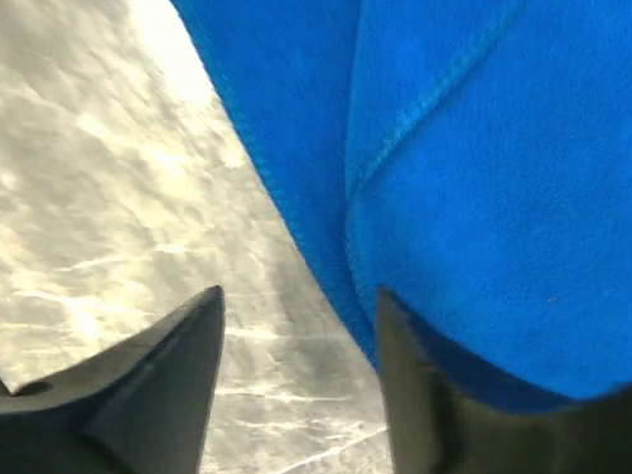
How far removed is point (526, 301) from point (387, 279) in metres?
0.051

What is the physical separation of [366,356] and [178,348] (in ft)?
0.363

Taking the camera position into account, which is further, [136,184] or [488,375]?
[136,184]

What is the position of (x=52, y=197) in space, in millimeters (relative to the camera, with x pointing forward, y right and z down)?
(182, -97, -15)

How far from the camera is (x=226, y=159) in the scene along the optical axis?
0.573 feet

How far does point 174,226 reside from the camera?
18.4 centimetres

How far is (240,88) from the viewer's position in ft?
0.536

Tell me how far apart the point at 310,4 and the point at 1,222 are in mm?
139

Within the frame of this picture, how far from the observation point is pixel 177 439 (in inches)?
3.84

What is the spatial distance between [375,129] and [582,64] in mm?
67

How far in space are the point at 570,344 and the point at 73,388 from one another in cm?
17.4

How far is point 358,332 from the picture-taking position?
192mm

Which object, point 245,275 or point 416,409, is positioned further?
point 245,275

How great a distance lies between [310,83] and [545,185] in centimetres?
8.5

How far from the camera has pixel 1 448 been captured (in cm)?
4.8

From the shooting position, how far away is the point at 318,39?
156 mm

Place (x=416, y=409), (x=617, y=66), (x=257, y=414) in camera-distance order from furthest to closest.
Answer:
(x=257, y=414), (x=617, y=66), (x=416, y=409)

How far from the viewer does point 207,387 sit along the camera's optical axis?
0.401 feet

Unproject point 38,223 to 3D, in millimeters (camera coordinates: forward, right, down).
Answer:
(185, -105, -5)

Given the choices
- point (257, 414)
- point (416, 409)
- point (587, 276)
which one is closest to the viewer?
point (416, 409)

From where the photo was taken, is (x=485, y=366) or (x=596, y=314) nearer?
(x=485, y=366)

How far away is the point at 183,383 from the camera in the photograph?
101 millimetres

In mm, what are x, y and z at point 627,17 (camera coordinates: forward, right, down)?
(149, 94, -67)
